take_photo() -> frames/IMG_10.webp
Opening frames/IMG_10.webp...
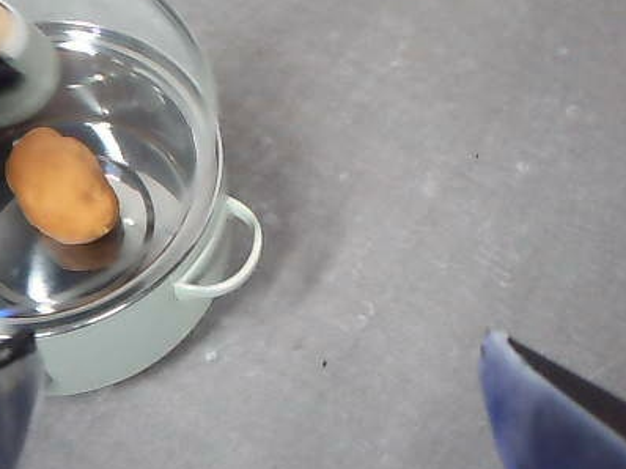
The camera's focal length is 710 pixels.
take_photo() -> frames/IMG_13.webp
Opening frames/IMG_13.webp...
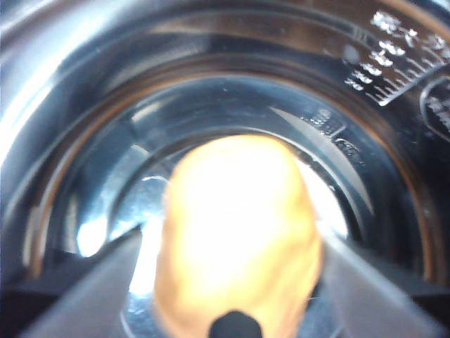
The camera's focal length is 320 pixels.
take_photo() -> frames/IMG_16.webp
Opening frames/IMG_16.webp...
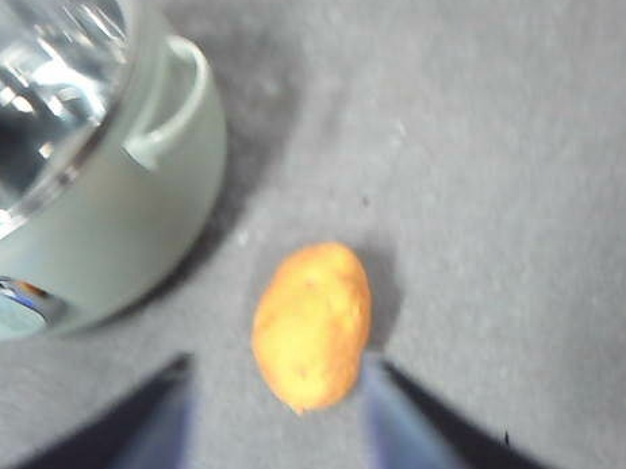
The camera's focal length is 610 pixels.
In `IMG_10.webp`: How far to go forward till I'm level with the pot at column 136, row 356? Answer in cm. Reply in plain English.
Projected onto the approach axis, the distance from the fingertips to the pot at column 136, row 356 comes to 28.6 centimetres.
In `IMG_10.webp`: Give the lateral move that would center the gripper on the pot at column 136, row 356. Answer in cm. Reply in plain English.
With respect to the gripper tips, the lateral displacement of the pot at column 136, row 356 is 8.4 centimetres left.
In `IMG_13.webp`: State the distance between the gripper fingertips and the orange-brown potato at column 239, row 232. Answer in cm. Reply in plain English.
The orange-brown potato at column 239, row 232 lies roughly 3.7 centimetres from the fingertips.
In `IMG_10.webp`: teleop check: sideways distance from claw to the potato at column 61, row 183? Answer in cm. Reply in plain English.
The sideways correction needed to align the end effector with the potato at column 61, row 183 is 13.6 centimetres left.
